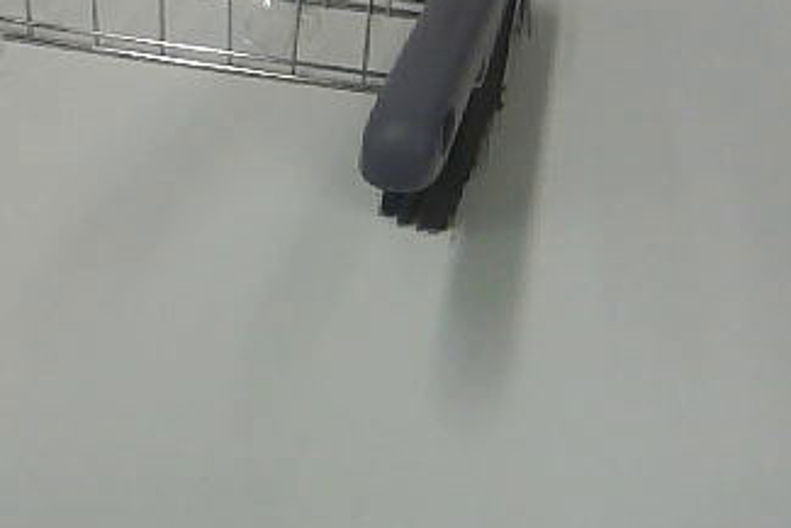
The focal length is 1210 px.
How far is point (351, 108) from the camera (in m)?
0.633
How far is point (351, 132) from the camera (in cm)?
61.7
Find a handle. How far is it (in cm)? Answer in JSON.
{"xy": [410, 132], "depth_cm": 41.4}
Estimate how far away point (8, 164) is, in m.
0.580
